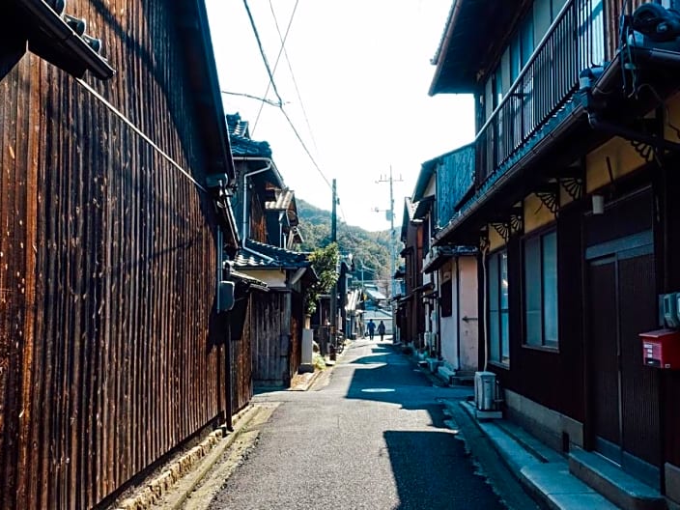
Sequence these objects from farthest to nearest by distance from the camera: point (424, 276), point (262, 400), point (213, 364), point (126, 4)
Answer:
point (424, 276), point (262, 400), point (213, 364), point (126, 4)

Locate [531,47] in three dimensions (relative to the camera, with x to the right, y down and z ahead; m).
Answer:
(2.82, -3.04, 10.80)

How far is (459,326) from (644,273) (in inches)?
576

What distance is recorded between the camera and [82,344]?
5652 mm

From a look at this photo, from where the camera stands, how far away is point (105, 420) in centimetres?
612

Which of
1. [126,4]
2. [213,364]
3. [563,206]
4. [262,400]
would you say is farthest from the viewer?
[262,400]

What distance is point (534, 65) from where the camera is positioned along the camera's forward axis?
8819 mm

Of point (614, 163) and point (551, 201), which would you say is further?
point (551, 201)

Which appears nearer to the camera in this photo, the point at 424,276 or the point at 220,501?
the point at 220,501

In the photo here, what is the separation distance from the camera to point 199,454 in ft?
30.6

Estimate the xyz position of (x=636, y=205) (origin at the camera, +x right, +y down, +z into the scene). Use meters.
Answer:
(2.74, -0.46, 6.78)

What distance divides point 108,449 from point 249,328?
8365 mm

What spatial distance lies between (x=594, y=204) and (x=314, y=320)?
24036 millimetres

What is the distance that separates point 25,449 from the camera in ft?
15.2

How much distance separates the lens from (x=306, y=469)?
900cm

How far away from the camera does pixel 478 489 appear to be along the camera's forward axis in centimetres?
811

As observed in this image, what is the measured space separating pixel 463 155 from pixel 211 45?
17728 millimetres

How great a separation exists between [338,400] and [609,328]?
31.6ft

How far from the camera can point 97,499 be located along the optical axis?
583 cm

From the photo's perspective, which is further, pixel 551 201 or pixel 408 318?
pixel 408 318

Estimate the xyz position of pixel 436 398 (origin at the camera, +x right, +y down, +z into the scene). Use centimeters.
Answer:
(223, 332, 1707)

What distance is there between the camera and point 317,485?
8159 millimetres

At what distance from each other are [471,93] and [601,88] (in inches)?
417
